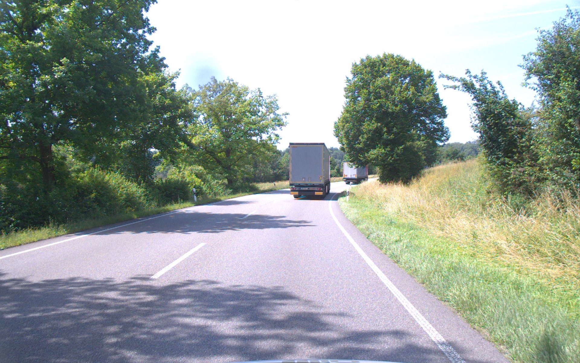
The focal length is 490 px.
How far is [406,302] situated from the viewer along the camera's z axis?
6228 millimetres

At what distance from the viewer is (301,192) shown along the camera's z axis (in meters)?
35.0

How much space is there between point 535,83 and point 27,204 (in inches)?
600

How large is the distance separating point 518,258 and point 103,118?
15.0 meters

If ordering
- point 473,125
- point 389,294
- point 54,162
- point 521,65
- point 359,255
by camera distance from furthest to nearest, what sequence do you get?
point 54,162 → point 473,125 → point 521,65 → point 359,255 → point 389,294

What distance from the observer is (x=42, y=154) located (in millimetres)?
17759

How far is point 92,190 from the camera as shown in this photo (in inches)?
861

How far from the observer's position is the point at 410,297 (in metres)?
6.49

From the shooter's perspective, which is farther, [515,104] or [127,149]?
[127,149]

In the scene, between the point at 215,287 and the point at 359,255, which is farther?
the point at 359,255

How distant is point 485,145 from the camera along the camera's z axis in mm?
15533

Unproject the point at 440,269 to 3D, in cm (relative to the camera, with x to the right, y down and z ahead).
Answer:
(222, 132, 744)

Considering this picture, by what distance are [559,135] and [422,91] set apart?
3219cm

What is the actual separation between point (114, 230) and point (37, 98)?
4.48 metres

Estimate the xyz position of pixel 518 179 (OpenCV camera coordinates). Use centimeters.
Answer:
(662, 3, 1442)

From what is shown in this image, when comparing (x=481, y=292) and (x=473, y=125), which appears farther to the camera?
(x=473, y=125)

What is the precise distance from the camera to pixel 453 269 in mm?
7256

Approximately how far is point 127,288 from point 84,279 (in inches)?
47.2

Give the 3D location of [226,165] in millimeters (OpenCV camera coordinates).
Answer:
(-7417, -1326, 52673)

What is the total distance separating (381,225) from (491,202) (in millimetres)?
4365

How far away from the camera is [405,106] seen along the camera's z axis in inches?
1811

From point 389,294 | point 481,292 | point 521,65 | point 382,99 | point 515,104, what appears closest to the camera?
point 481,292

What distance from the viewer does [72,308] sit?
230 inches
